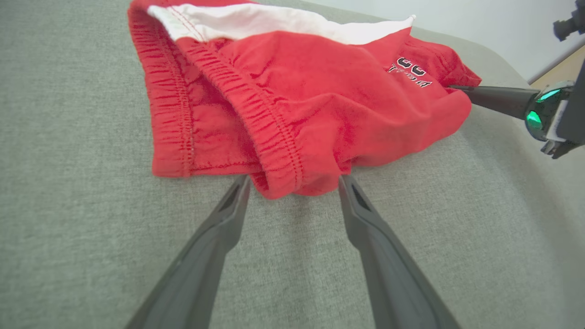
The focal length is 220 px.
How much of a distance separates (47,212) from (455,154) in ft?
0.93

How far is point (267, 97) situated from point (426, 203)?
14.0cm

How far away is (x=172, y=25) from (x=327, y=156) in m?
0.10

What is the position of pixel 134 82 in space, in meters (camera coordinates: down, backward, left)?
(-0.049, -0.141, 0.100)

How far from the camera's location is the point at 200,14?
116 millimetres

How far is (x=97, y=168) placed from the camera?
11.1 cm

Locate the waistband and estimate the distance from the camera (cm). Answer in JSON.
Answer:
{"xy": [274, 137], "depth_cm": 10.4}

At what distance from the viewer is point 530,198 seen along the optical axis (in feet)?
0.70

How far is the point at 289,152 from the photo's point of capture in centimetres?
10.4

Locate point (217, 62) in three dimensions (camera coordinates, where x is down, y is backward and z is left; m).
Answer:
(-0.046, -0.107, 0.035)

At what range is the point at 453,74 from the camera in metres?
0.23

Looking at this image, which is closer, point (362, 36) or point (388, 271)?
point (388, 271)

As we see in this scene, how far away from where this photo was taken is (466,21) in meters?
0.59

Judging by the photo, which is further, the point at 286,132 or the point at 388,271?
the point at 286,132

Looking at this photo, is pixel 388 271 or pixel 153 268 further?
pixel 153 268

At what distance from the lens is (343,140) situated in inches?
4.79

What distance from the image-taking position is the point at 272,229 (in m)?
0.12

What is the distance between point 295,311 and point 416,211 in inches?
4.18
